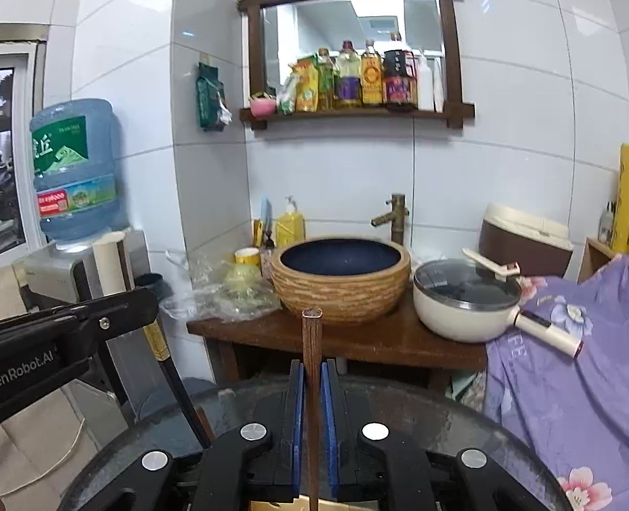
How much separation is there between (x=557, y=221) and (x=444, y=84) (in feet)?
1.98

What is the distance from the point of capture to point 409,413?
0.51 m

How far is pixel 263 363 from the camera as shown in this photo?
105.6cm

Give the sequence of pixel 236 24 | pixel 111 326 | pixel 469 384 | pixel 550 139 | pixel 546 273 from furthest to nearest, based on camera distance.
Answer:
pixel 236 24 → pixel 550 139 → pixel 546 273 → pixel 469 384 → pixel 111 326

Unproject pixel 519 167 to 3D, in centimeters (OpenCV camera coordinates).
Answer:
(67.9, -30.8, 88.6)

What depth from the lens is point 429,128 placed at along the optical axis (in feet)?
3.09

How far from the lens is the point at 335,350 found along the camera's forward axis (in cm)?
72.5

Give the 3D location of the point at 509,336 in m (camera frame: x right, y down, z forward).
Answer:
(0.468, 0.182, 0.647)

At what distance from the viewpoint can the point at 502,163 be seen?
0.90m

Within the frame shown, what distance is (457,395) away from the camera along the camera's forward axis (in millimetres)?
694

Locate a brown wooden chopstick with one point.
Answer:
(313, 445)

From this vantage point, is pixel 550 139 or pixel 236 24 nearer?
pixel 550 139

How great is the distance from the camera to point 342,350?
71.9 centimetres

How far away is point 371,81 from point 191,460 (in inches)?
39.83

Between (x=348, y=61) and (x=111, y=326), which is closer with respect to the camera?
(x=111, y=326)

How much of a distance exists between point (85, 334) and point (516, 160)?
3.757 ft

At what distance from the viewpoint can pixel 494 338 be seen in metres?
0.66

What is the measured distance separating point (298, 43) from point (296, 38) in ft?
0.08
